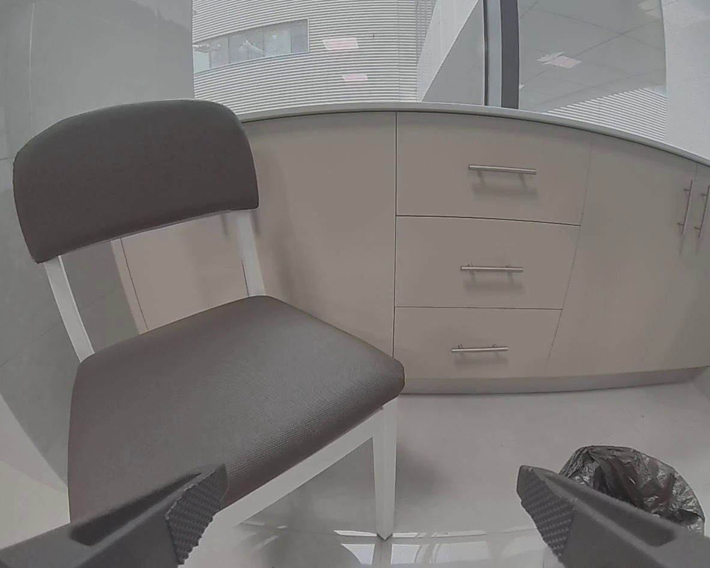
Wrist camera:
Question: Work out how far pixel (426, 441) is from the camera's viewpoint. I need it in cm.
Answer: 75.5 cm

Question: Can you tell how far pixel (352, 550) is from the camera in cm?
Answer: 48.6 cm

Question: Would you say pixel (215, 301) or pixel (279, 483) is farther from the camera?
Answer: pixel (215, 301)

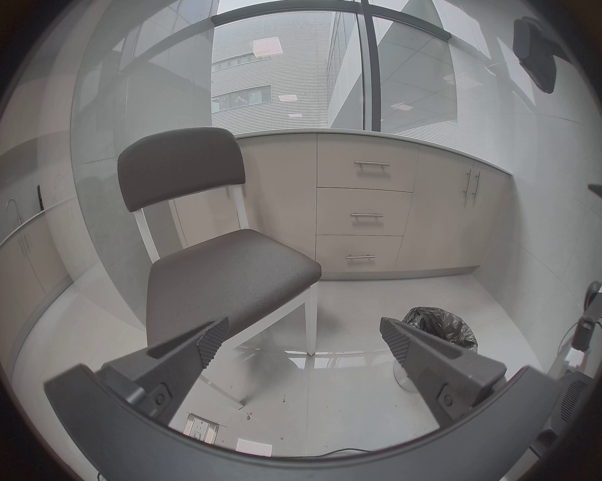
Question: Work out how far pixel (394, 171) is from the camera's viewpoint. I need it in cm.
Answer: 60.5 cm

Question: Can you tell how far pixel (180, 154) is from the camera in cm?
Answer: 36.6 cm

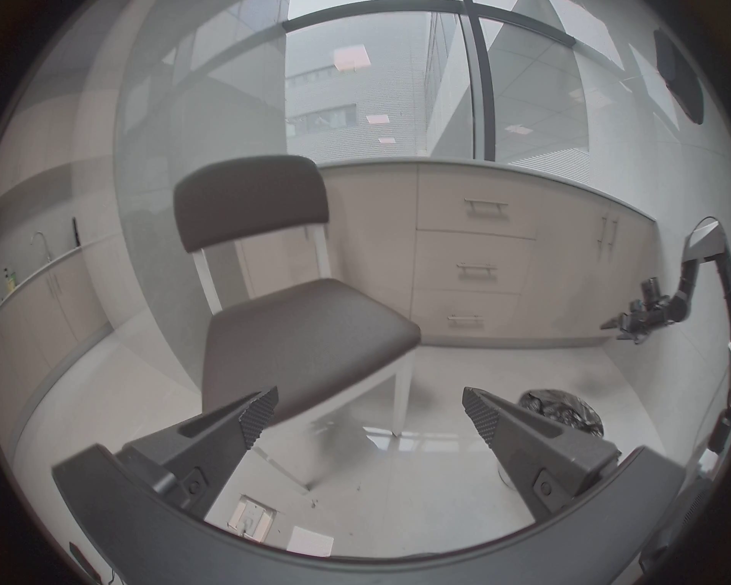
Question: Work out how far pixel (425, 387) is from the camera's viewpoint. I need it in cm.
Answer: 71.8 cm

Question: Can you tell how far pixel (187, 357) is from the camera in cm?
Answer: 58.6 cm

